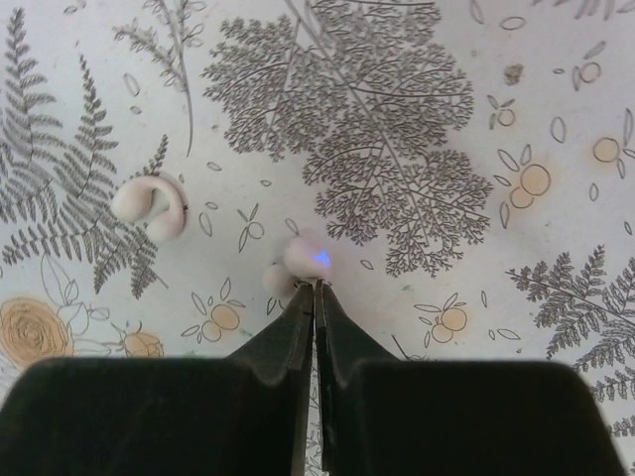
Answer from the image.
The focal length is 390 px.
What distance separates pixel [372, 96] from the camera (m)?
0.138 meters
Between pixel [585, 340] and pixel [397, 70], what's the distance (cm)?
12.5 centimeters
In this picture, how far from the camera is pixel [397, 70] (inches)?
5.3 inches
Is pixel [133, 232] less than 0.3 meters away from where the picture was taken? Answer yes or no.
yes
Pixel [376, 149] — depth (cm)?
14.2 centimeters
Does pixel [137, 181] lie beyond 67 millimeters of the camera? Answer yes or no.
yes
